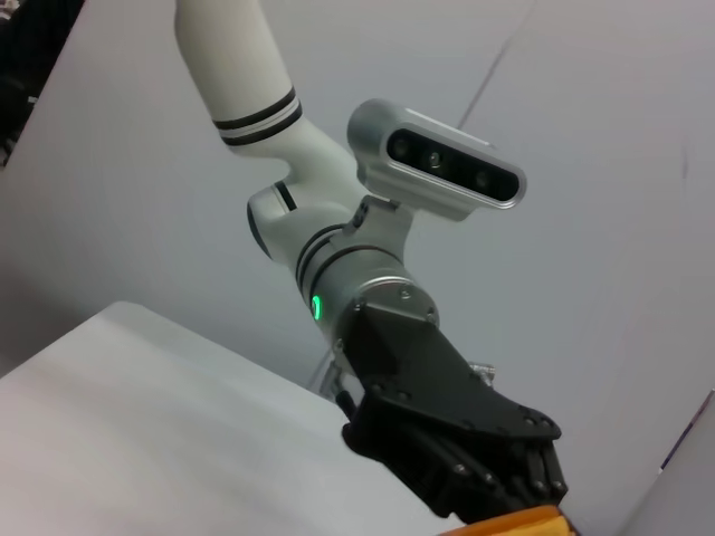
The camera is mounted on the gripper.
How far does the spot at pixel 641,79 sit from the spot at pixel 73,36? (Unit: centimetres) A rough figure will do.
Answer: 62
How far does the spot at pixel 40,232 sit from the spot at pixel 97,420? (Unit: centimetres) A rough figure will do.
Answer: 33
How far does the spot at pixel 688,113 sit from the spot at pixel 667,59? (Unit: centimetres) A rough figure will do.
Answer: 6
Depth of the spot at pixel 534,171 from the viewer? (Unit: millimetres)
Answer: 767
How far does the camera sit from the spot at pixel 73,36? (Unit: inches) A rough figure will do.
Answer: 29
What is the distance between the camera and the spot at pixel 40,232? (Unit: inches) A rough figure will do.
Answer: 31
